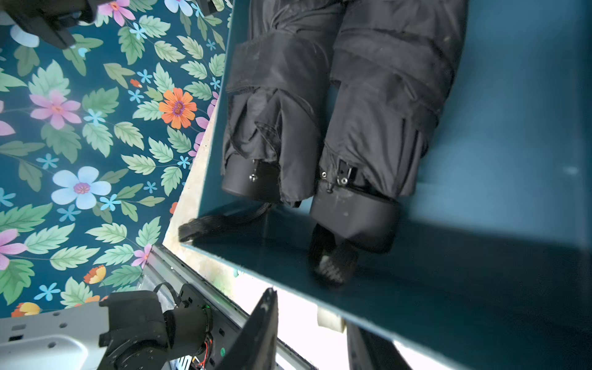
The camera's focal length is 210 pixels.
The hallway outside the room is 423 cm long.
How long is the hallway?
The hallway is 423 cm long.
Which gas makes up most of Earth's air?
Nitrogen makes up most of Earth's air.
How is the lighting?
Bright, with some glare
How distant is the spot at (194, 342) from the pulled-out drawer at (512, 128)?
42 cm.
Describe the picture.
Two folded black umbrellas lie in a blue drawer-like container, with a floral-patterned surface and part of a robot arm beside it.
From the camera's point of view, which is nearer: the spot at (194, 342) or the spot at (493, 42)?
The spot at (493, 42).
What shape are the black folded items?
Long and roughly cylindrical
